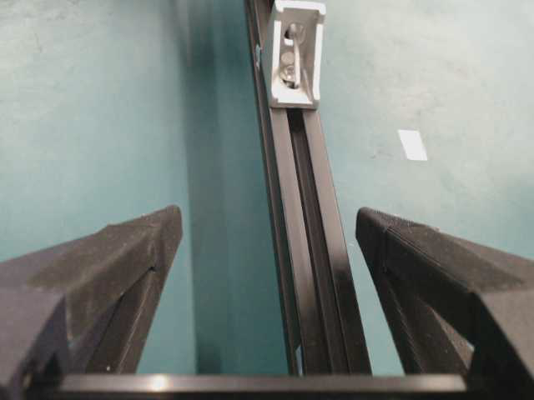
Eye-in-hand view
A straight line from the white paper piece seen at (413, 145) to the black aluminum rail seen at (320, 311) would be 12.6 cm long.
